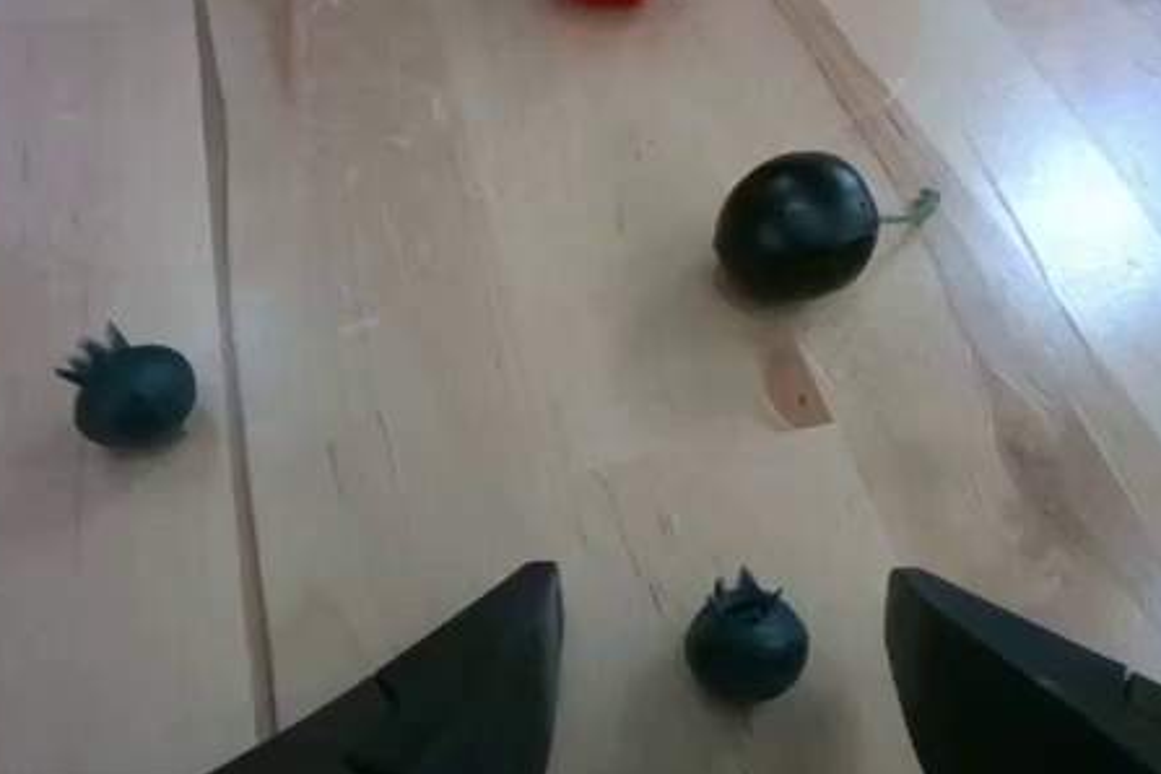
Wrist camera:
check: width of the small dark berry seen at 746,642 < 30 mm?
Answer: yes
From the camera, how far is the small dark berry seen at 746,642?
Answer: 105 mm
